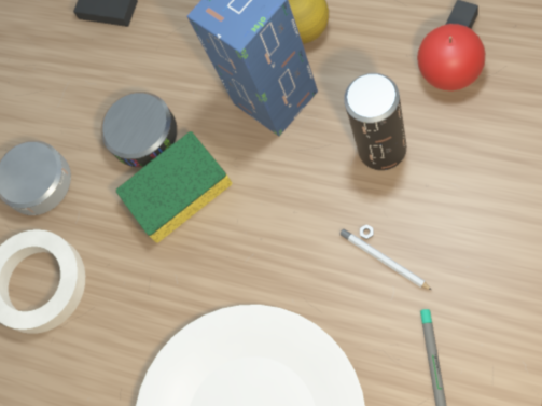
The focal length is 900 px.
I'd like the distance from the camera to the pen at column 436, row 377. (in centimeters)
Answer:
89
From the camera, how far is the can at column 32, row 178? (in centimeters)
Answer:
102
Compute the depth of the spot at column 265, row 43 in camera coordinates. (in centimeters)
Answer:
87
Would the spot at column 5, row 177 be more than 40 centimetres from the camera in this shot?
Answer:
yes
